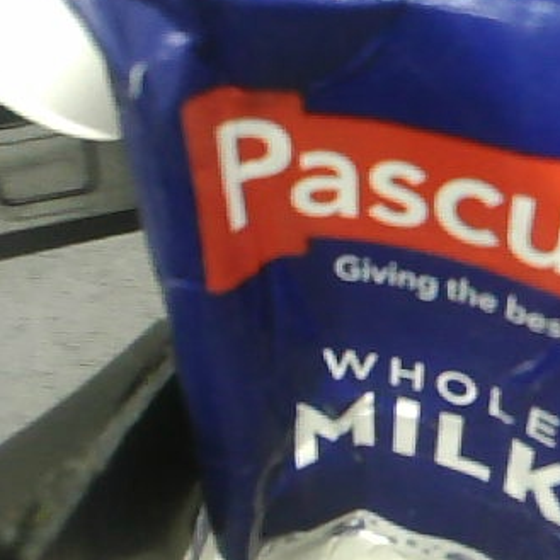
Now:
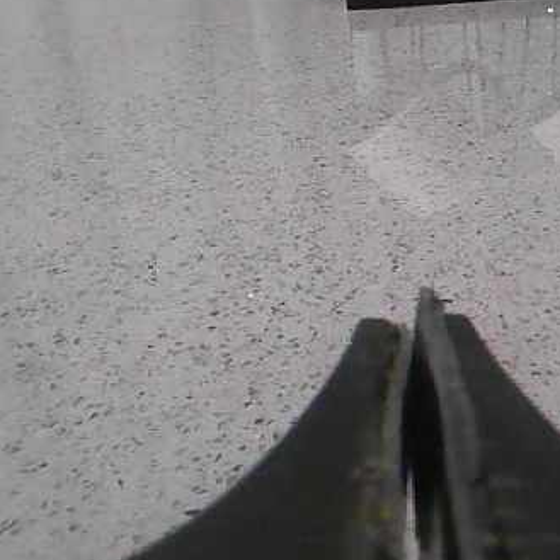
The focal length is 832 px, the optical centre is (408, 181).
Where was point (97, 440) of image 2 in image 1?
out of view
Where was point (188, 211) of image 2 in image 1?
out of view
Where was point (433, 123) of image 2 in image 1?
out of view
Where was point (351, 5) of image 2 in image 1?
out of view
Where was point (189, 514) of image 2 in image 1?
out of view
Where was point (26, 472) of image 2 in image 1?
out of view
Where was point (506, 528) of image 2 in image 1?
on the gripper
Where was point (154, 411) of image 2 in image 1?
out of view
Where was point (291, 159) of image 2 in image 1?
out of view
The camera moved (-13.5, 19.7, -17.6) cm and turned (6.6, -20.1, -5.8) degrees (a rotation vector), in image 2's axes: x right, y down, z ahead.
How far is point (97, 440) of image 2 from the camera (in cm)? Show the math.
Same point in image 1: out of view, so can't triangulate
Depth ≈ 21.4 cm
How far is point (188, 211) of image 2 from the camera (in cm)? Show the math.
Same point in image 1: out of view, so can't triangulate
Depth ≈ 32.4 cm
